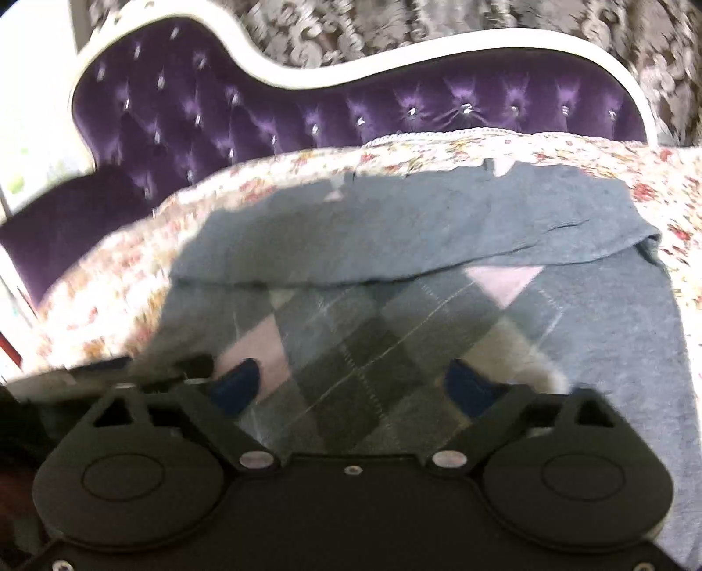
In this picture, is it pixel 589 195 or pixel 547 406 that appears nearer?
pixel 547 406

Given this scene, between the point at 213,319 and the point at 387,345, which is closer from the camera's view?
the point at 387,345

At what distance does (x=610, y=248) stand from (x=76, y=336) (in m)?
0.509

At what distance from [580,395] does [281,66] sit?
73.1 cm

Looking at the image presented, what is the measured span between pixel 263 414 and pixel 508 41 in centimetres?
63.9

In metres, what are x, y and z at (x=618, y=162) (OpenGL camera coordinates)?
(0.360, 0.172, -0.315)

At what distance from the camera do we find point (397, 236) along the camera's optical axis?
24.5 centimetres

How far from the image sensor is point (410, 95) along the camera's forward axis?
1.647ft

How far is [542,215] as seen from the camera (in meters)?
0.229

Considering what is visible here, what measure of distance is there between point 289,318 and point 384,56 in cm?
54.7

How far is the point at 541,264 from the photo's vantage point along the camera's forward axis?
0.192 m

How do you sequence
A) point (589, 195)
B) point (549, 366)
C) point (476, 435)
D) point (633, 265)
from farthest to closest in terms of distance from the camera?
point (589, 195) → point (633, 265) → point (549, 366) → point (476, 435)

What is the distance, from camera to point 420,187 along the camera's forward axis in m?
0.316

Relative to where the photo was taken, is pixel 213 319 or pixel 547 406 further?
pixel 213 319

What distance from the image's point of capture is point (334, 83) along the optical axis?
545 mm

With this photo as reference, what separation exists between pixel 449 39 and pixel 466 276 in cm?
51.1

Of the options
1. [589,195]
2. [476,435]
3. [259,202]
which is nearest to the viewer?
[476,435]

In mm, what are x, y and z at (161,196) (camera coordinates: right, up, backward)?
(-439, 208, -631)

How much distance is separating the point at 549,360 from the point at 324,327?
0.129 metres

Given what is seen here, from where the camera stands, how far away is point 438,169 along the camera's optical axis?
1.247 ft

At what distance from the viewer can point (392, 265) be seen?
0.724 feet

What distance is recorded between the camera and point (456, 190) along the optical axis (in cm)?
29.5

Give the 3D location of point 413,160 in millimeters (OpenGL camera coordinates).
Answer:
(79, 173, -419)
